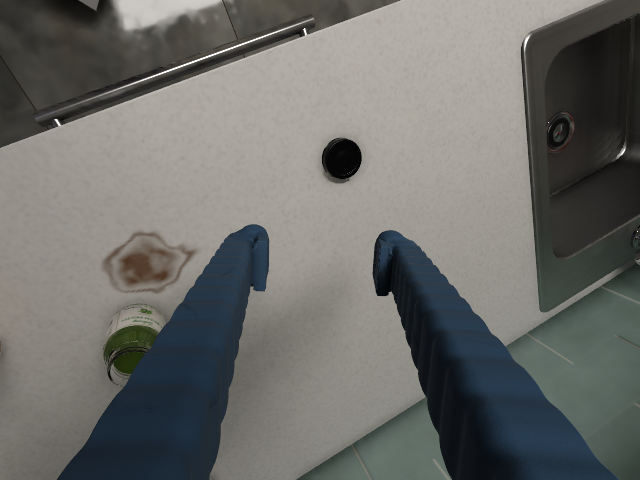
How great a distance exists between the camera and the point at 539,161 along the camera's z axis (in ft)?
1.96

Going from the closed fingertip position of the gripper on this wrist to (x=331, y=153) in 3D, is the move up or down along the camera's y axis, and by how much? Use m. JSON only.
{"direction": "up", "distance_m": 0.119}

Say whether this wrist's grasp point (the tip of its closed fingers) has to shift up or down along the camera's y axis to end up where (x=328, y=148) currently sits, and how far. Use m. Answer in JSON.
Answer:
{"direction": "up", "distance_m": 0.125}

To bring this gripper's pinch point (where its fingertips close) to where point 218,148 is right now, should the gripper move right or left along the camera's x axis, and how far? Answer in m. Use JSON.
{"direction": "left", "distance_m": 0.114}

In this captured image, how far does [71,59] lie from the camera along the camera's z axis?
3.478 ft

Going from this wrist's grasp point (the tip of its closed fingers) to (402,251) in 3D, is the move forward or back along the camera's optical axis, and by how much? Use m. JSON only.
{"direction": "back", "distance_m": 0.041}

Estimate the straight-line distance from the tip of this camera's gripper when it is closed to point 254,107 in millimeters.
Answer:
211

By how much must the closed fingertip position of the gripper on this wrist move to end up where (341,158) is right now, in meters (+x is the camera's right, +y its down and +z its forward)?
(0.025, -0.115, 0.158)

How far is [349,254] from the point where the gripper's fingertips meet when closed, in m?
0.23

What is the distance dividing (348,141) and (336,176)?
0.145ft

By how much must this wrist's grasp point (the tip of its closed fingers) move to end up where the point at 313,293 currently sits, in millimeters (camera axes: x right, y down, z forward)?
(-10, 60, 222)

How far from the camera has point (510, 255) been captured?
0.65 metres

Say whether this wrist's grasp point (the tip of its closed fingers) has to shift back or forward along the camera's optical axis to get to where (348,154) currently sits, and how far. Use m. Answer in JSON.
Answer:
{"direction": "forward", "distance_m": 0.160}

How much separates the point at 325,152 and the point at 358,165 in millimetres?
46

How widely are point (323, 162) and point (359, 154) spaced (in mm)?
46

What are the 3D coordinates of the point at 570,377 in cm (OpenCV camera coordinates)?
(42.3, 23.2, 63.3)

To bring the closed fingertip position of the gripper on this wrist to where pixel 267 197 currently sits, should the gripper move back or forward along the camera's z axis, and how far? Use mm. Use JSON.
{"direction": "forward", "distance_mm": 152}

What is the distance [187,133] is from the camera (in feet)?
1.31

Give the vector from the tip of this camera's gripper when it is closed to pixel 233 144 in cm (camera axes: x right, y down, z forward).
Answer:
(-9.8, -12.2, 11.8)

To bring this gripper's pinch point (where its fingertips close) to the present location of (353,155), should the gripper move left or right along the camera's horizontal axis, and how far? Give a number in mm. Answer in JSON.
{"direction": "right", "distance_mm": 40}
